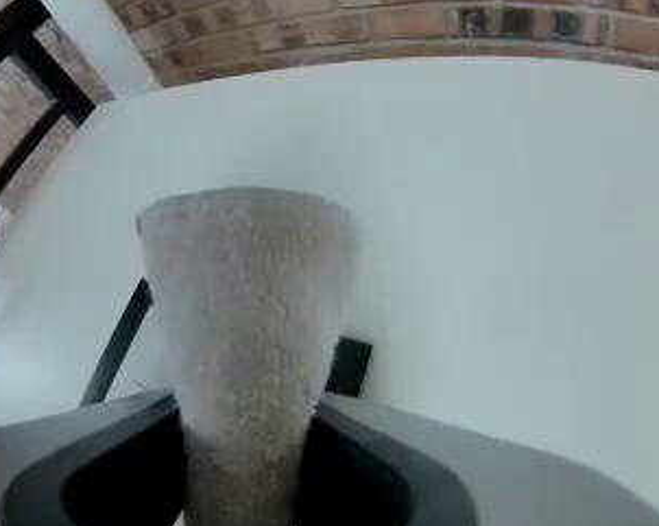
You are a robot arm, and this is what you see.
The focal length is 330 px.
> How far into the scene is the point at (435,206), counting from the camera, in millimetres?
186
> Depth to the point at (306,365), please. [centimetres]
8.2
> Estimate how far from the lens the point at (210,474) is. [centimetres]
7.8
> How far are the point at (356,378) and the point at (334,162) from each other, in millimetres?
139
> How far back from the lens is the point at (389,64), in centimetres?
25.9
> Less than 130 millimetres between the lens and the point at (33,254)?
No.
